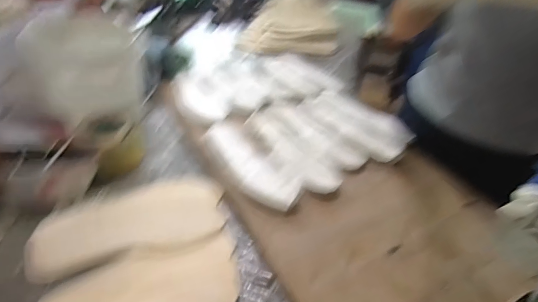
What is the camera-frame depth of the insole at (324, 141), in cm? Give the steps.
Opposite edges: (272, 106), (360, 167)
Actual size parallel to the image plane ≈ 24.9 cm
Size in the image = √((360 - 272)² + (167 - 106)²) = 107 px
Focal length ≈ 330 px
Distance from the camera = focal length · actual size / size in the image = 330 · 24.9 / 107 = 76.8 cm
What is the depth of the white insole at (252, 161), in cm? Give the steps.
Opposite edges: (207, 130), (294, 203)
Actual size parallel to the image plane ≈ 22.7 cm
Size in the image = √((294 - 207)² + (203 - 130)²) = 114 px
Distance from the camera = focal length · actual size / size in the image = 330 · 22.7 / 114 = 65.7 cm
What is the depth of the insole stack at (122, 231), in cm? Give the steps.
Opposite edges: (24, 252), (220, 198)
Actual size parallel to the image plane ≈ 34.0 cm
Size in the image = √((220 - 24)² + (252 - 198)²) = 203 px
Distance from the camera = focal length · actual size / size in the image = 330 · 34.0 / 203 = 55.3 cm
